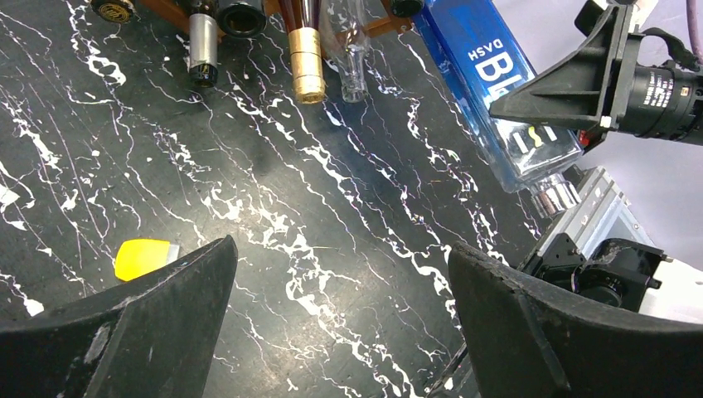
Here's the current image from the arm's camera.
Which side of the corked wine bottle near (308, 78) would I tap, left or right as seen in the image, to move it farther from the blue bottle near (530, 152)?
Right.

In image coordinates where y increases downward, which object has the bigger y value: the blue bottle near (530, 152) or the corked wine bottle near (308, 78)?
The blue bottle.

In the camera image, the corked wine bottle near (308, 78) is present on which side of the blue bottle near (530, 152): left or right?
Left.

